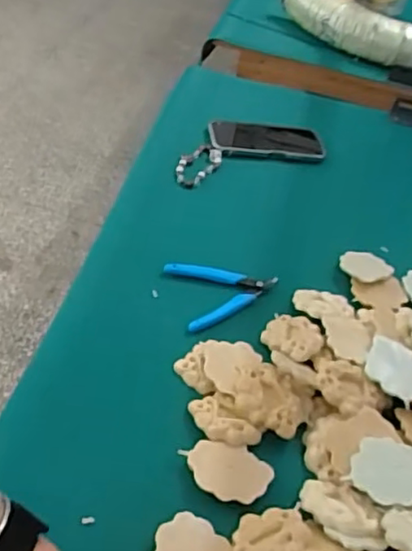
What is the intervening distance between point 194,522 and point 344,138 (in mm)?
666

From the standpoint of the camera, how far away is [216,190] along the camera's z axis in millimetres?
824

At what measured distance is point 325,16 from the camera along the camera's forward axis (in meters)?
1.237

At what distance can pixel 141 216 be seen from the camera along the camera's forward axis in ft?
2.460

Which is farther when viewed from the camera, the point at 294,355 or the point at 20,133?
the point at 20,133

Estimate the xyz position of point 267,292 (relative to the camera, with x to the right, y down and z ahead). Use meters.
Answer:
(0.067, 0.017, 0.689)

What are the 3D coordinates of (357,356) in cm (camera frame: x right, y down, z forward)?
(14.1, 7.5, 60.5)

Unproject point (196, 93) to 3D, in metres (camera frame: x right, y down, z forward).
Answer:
(-0.016, -0.290, 0.967)

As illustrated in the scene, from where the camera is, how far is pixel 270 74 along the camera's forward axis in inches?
48.12

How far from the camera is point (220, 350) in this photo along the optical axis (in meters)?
0.600

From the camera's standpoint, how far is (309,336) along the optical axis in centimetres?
63.1

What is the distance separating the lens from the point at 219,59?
48.60 inches

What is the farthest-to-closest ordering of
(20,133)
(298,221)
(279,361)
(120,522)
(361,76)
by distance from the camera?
(20,133), (361,76), (298,221), (279,361), (120,522)

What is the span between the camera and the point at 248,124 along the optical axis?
926mm

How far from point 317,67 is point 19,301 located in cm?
90.2

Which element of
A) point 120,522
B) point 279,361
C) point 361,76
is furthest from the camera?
point 361,76

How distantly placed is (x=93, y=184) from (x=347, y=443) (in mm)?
1518

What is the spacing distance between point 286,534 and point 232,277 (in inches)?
11.42

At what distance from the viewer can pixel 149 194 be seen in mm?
784

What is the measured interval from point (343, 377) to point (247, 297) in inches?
5.53

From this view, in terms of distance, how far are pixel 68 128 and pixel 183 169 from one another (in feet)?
4.838

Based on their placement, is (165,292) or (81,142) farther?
(81,142)

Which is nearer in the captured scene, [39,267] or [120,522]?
[120,522]
